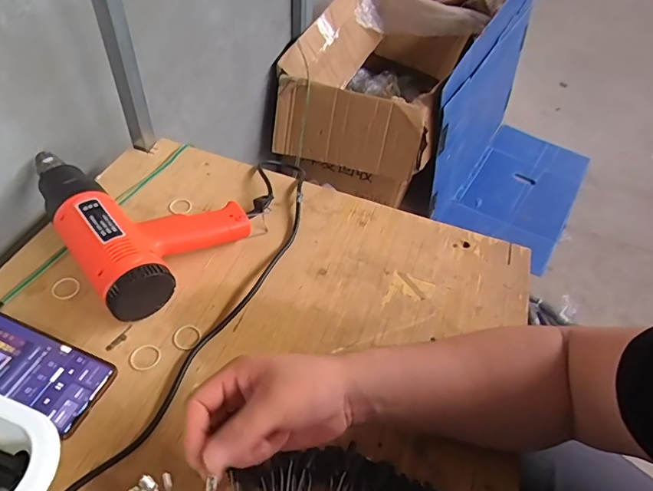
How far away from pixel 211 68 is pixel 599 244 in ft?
4.55

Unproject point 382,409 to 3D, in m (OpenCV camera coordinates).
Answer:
(0.048, 0.139, 0.383)

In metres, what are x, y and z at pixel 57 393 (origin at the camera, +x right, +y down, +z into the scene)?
(-0.257, 0.141, 0.431)

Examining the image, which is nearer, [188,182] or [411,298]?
[411,298]

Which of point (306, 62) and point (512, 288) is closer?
point (512, 288)

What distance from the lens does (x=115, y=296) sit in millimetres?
453

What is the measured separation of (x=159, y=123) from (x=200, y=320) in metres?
0.50

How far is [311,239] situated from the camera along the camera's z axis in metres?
0.59

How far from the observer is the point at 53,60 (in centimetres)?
58.9

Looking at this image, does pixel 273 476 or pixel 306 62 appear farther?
pixel 306 62

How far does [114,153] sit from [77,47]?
0.568 ft

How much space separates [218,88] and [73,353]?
2.494 feet

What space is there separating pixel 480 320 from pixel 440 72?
174.3 cm

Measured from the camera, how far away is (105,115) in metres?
0.71

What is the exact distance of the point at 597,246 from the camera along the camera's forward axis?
61.21 inches

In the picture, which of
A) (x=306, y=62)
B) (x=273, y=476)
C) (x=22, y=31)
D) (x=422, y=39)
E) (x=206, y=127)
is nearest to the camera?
(x=273, y=476)

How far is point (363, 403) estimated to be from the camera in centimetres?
37.9

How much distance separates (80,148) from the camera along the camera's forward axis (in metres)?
0.67

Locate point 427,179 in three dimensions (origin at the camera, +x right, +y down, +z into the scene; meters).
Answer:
(0.315, -0.207, 1.410)

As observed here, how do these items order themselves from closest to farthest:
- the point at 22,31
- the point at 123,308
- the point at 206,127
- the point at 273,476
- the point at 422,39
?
the point at 273,476 < the point at 123,308 < the point at 22,31 < the point at 206,127 < the point at 422,39

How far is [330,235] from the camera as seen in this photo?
60.4 cm

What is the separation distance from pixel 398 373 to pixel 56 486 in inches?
11.92

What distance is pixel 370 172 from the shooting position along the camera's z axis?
135.6 centimetres
